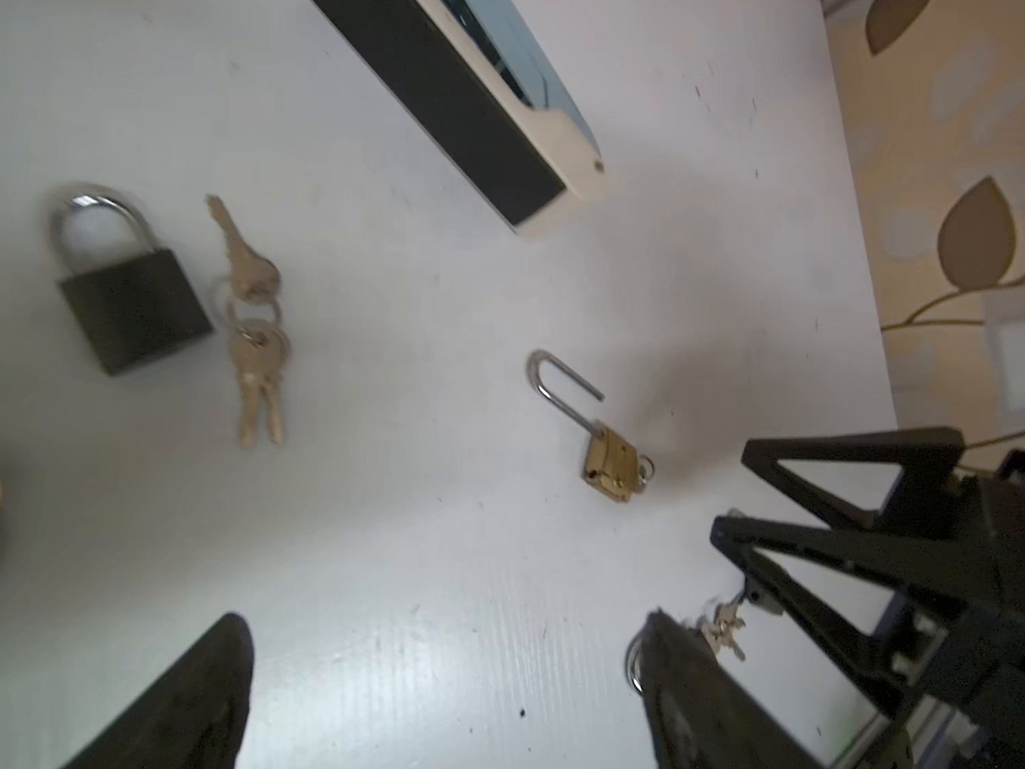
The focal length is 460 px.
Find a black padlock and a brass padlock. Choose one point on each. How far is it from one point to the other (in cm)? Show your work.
Black padlock: pixel (135, 304), depth ≈ 13.9 cm
Brass padlock: pixel (618, 471), depth ≈ 24.1 cm
Offset across the image ≈ 19.5 cm
Depth offset = 24.1 − 13.9 = 10.2 cm
Straight-line distance = √(offset across the image² + depth offset²) = √(19.5² + 10.2²) = 22.0 cm
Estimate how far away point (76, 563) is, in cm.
13.3
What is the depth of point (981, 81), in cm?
50.1
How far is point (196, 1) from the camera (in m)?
0.171
